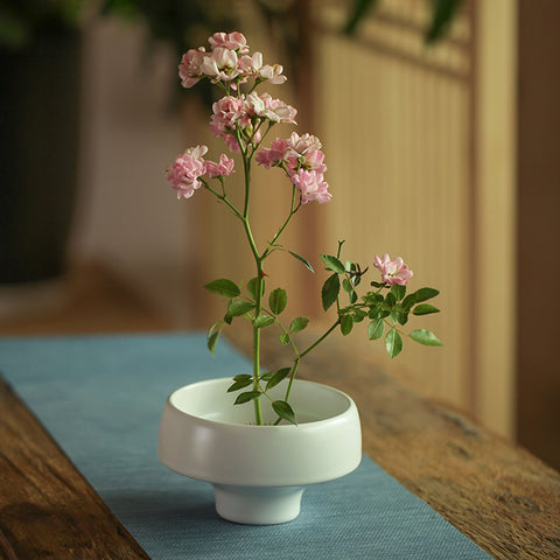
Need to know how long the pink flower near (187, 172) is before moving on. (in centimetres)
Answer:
4.0 centimeters.
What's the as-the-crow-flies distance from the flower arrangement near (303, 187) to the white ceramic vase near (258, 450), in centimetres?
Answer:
19.4 centimeters.
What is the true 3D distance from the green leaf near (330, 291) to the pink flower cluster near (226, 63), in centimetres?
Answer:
18.2 centimeters.
